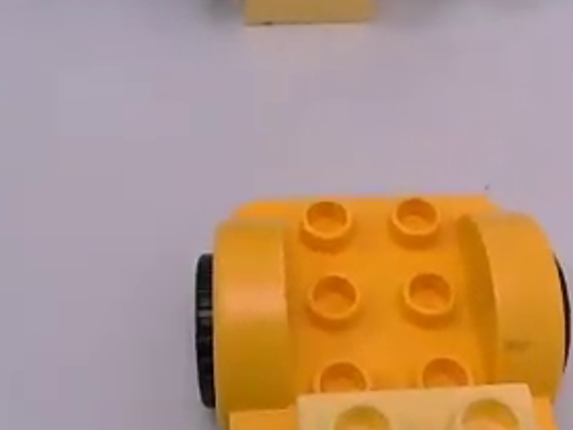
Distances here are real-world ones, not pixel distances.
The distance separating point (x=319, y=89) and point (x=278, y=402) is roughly 96 millimetres.
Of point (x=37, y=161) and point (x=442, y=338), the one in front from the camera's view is point (x=442, y=338).
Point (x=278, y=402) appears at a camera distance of 124 millimetres.
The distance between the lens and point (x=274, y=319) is 124 millimetres.
